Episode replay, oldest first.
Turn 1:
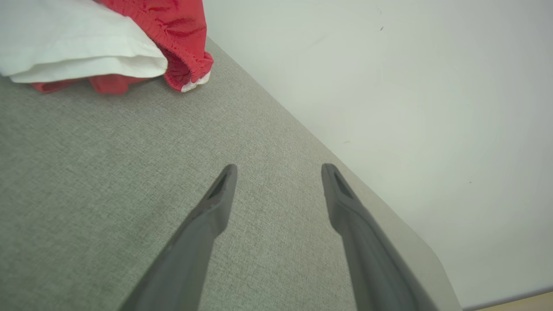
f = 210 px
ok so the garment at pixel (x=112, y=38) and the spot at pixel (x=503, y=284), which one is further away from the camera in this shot the spot at pixel (x=503, y=284)
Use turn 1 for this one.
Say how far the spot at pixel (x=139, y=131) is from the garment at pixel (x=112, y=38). 7.0 centimetres
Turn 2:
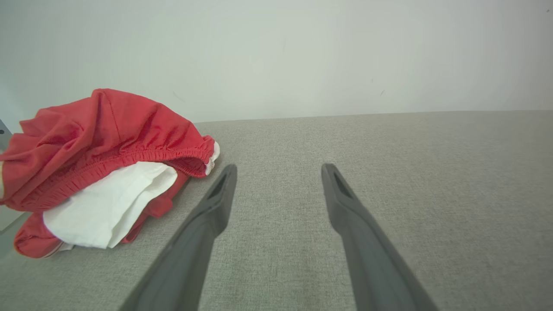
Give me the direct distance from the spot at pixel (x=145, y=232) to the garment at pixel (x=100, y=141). 10.7 centimetres
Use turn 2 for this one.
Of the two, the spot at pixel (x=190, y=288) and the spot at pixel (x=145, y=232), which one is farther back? the spot at pixel (x=145, y=232)
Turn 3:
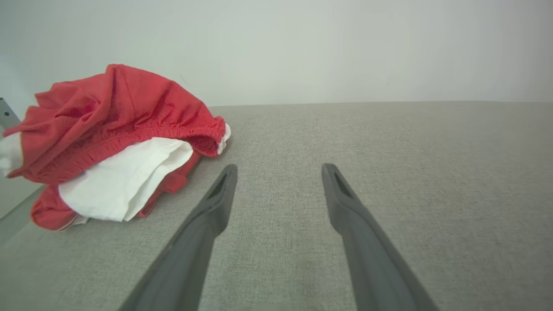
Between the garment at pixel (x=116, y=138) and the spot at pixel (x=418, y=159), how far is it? 35.2 centimetres
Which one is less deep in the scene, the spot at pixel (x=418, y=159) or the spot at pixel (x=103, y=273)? the spot at pixel (x=103, y=273)
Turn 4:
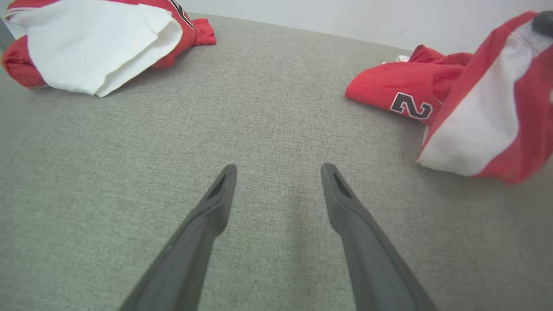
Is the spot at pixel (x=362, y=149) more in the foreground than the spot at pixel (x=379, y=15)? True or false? true
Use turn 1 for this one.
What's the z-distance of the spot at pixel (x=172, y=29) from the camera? 19.5 centimetres
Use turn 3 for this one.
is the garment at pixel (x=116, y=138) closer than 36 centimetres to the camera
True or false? true
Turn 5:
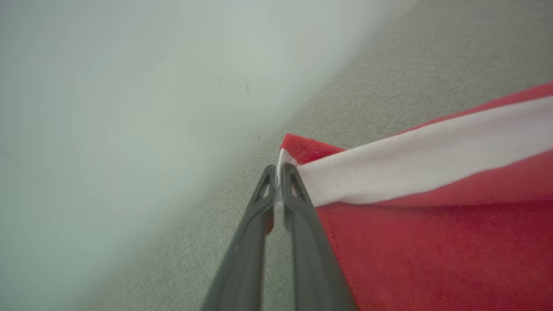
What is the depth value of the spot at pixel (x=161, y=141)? 31.6 centimetres
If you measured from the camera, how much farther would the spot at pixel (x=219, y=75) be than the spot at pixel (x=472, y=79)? 15.3 centimetres
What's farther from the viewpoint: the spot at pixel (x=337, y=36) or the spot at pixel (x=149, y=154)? the spot at pixel (x=337, y=36)
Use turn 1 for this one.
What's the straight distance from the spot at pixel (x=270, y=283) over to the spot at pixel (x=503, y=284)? 138.2 centimetres
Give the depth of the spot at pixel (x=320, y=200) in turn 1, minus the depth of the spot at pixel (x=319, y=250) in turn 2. 11.3 centimetres
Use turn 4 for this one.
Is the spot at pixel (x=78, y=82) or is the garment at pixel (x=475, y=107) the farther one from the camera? the spot at pixel (x=78, y=82)
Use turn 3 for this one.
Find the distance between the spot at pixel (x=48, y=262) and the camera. 18.7 centimetres
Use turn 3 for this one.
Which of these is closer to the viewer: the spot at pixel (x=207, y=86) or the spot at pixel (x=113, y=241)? the spot at pixel (x=113, y=241)
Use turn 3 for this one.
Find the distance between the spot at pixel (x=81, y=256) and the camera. 18.9 centimetres
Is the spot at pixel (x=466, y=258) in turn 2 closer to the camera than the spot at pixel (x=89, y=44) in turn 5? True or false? true
